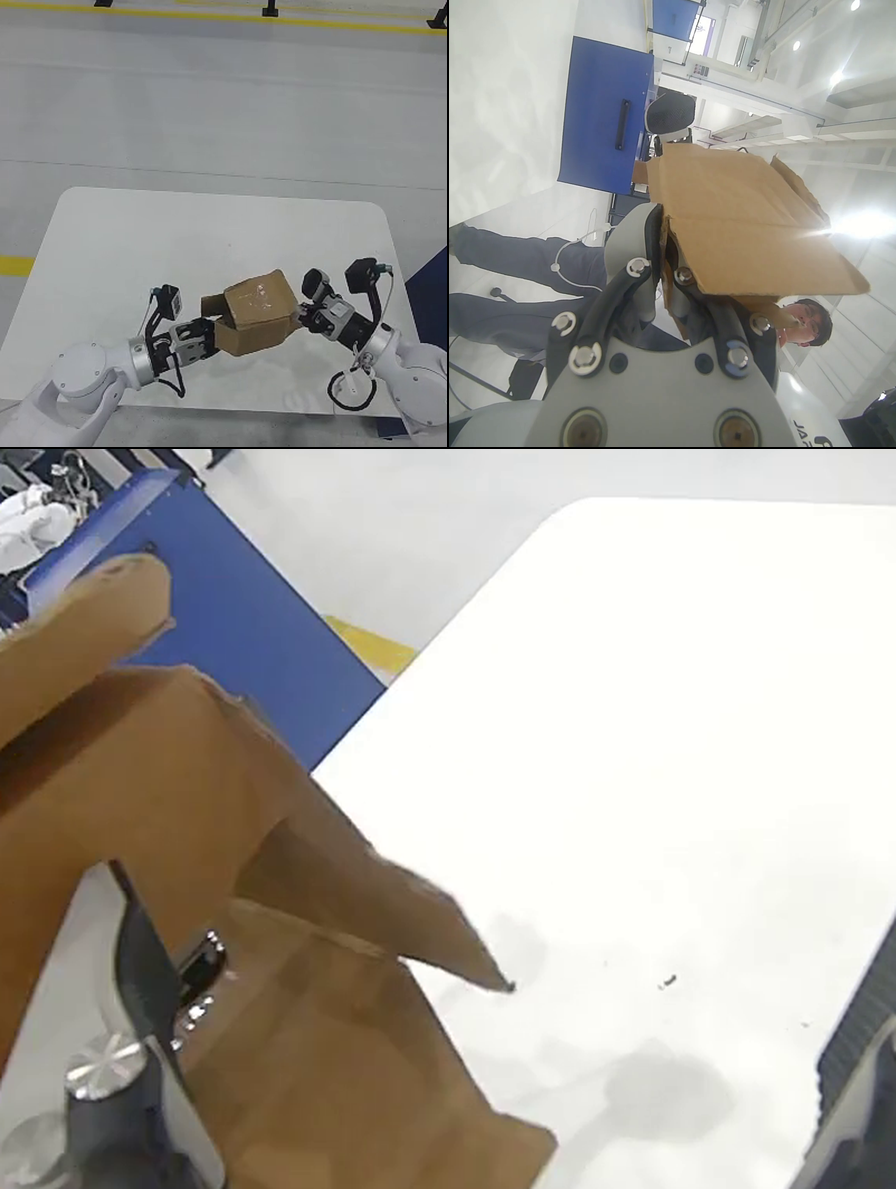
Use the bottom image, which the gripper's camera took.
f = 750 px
Of the spot at column 335, row 780 and the spot at column 392, row 639, nearest the camera position is the spot at column 335, row 780.
For the spot at column 150, row 963 versus the spot at column 388, row 719, the deeper object is the spot at column 388, row 719.
From where the picture was taken, the spot at column 831, row 688 is about 46 centimetres away.
